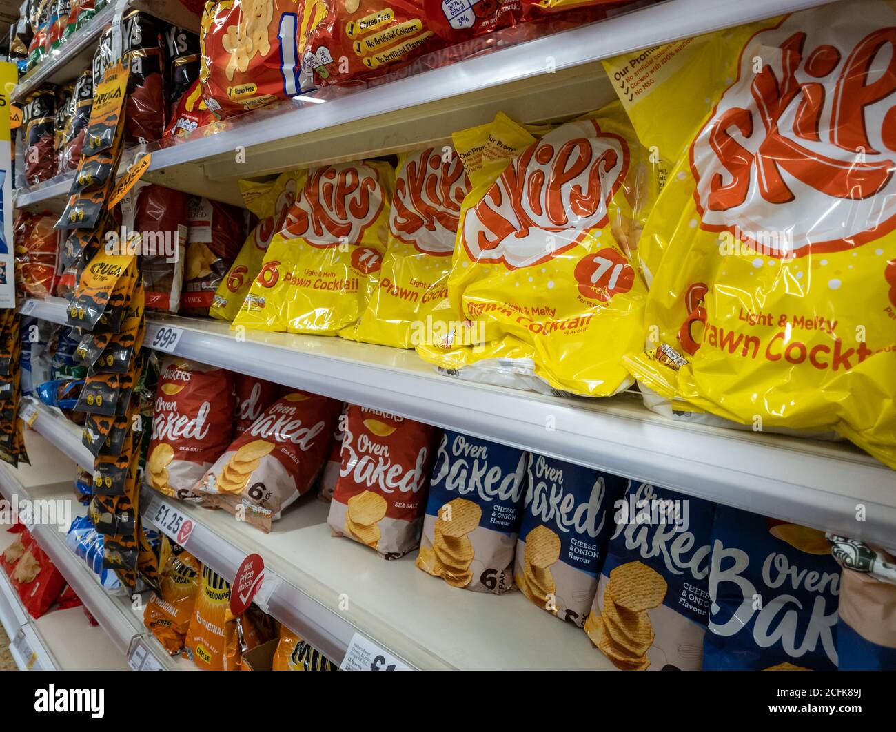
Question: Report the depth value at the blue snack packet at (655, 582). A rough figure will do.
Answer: Approximately 0.65 m

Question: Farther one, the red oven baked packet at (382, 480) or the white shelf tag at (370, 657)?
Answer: The red oven baked packet

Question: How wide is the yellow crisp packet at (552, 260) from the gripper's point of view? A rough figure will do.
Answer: Approximately 0.21 m

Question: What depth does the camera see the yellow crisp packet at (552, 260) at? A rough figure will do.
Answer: Approximately 0.67 m

